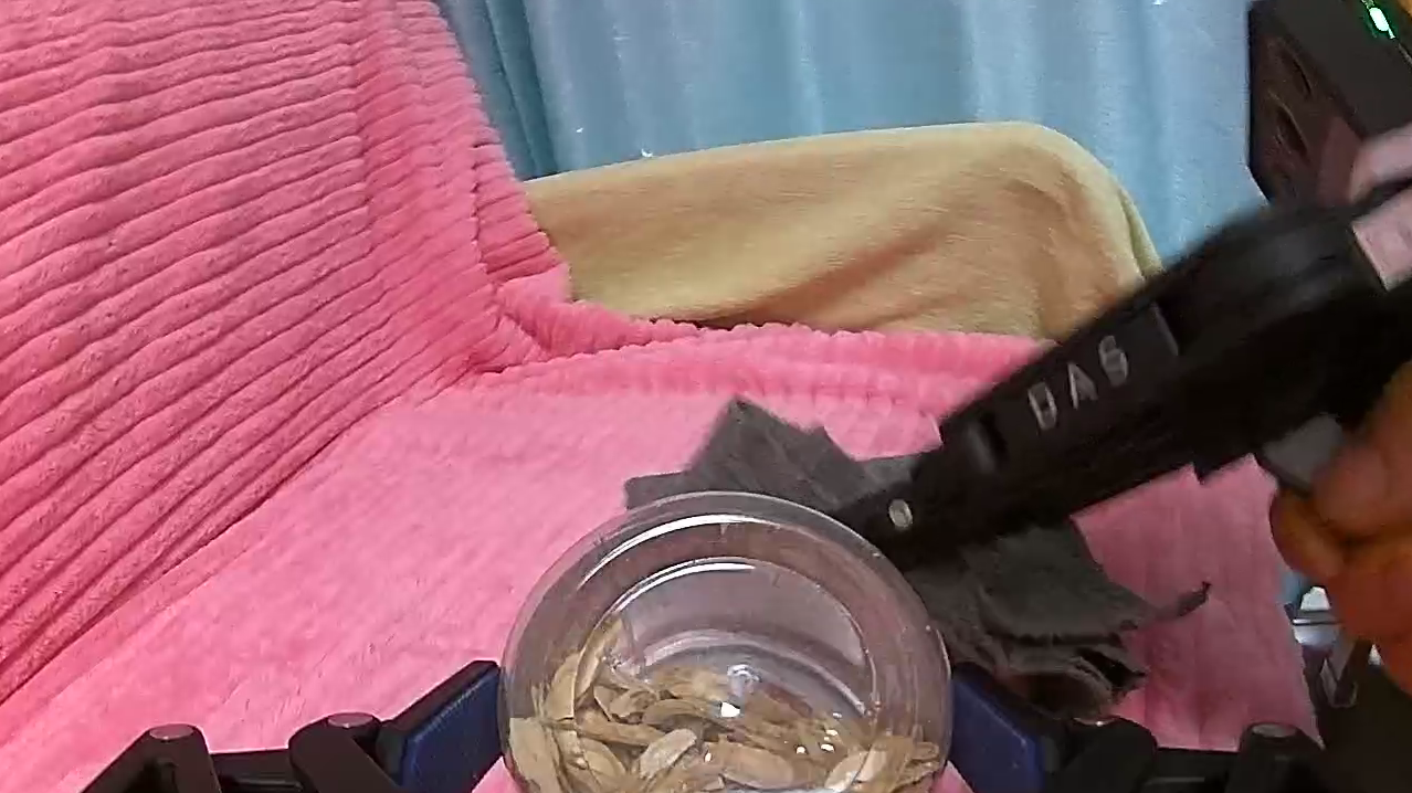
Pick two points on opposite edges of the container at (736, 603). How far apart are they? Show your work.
Actual size ≈ 7.0 cm
Opposite edges: (502, 698), (949, 698)
Size in pixels = 949 − 502 = 447 px
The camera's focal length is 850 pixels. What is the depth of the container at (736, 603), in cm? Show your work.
Distance from the camera = focal length × actual size ÷ size in pixels = 850 × 7.0 ÷ 447 = 13.3 cm
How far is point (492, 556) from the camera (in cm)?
37.6
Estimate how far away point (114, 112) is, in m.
0.348
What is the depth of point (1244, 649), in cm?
22.1
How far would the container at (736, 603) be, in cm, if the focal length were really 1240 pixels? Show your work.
Distance from the camera = focal length × actual size ÷ size in pixels = 1240 × 7.0 ÷ 447 = 19.4 cm
